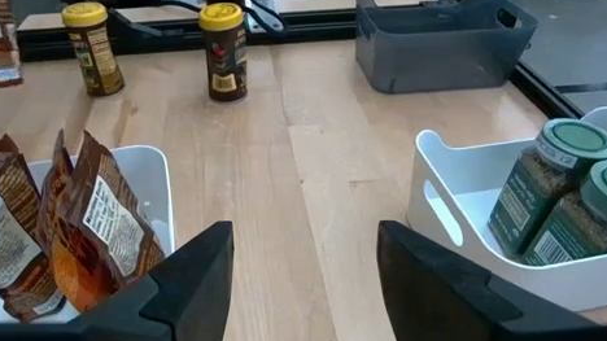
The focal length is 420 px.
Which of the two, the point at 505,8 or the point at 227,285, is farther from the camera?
the point at 505,8

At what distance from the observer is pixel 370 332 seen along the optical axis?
30.2 centimetres

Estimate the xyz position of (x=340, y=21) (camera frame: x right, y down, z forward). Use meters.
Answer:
(0.057, -0.235, 0.665)

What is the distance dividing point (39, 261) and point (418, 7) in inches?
24.29

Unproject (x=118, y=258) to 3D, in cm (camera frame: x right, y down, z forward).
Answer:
(-11.5, 5.5, 25.2)

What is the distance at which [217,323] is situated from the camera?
83mm

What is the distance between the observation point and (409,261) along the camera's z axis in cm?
8.7

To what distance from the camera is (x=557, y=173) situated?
0.294m

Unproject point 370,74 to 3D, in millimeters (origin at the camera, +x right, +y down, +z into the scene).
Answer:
(84, -123, 543)

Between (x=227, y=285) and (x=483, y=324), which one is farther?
(x=227, y=285)

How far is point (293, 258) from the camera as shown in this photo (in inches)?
13.63

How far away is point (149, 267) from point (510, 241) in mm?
274

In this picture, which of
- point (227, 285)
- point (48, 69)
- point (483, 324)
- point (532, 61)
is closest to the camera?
point (483, 324)

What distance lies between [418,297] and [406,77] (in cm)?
47.1

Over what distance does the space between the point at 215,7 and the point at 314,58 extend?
0.181m

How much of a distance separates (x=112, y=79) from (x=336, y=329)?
404 mm

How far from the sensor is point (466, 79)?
1.774 feet

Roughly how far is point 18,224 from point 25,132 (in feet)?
0.825

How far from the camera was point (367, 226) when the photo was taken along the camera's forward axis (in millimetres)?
375

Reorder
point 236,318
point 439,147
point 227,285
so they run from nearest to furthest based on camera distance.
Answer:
point 227,285
point 236,318
point 439,147

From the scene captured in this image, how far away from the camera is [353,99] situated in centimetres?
52.7

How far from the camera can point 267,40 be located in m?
0.634

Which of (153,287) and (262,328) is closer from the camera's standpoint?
(153,287)
